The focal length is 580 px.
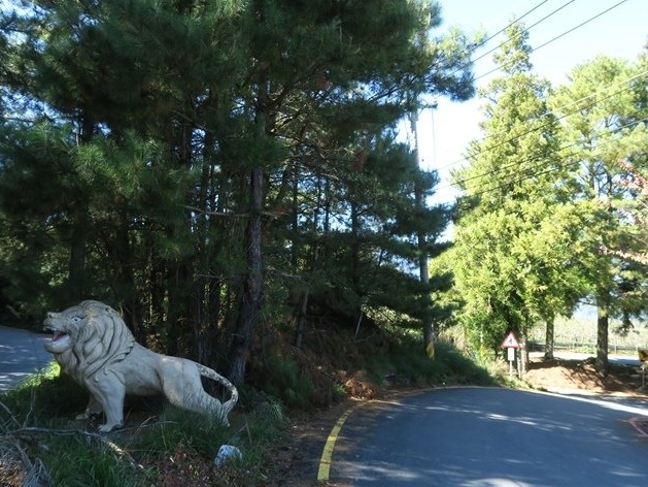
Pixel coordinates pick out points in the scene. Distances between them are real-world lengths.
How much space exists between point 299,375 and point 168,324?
3.14 metres

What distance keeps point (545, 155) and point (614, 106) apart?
193 inches

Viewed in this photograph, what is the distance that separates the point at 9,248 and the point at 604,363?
34.3m

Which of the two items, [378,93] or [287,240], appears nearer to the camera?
[378,93]

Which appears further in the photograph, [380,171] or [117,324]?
[380,171]

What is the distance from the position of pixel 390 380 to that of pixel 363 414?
26.2 feet

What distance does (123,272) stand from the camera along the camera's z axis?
10.3m

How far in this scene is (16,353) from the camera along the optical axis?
2050 centimetres

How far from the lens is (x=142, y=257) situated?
1049 cm

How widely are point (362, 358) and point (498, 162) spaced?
1807cm

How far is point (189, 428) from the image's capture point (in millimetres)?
6769

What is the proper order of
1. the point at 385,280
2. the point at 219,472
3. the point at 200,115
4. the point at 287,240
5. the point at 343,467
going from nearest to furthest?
the point at 219,472 → the point at 343,467 → the point at 200,115 → the point at 287,240 → the point at 385,280

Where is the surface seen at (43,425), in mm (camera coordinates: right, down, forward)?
(-3280, 2129, 6769)

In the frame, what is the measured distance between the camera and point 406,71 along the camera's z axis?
1294cm

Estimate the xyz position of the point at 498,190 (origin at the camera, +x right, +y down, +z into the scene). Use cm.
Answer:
(986, -300, 3290)

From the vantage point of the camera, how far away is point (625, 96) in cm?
3186

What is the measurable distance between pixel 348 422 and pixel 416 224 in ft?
28.3

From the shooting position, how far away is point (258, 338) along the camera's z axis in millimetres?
11560

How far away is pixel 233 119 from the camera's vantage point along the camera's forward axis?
9.16 m

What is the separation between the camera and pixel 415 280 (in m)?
21.3

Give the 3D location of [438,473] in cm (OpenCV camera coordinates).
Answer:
(137, 275, 695)

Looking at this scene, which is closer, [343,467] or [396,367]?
[343,467]

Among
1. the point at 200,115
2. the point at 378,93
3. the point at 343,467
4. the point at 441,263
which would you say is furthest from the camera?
the point at 441,263
